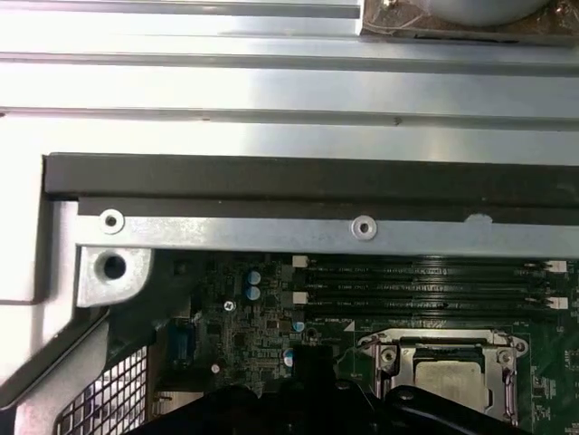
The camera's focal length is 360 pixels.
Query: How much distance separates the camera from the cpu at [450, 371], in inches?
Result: 8.1 inches.
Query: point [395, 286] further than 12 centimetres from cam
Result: Yes.
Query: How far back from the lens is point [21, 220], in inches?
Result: 2.8 inches.
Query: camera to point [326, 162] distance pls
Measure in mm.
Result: 72 millimetres.
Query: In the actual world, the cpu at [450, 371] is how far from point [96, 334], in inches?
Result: 7.7 inches.
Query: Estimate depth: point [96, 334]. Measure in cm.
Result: 8.5 centimetres.
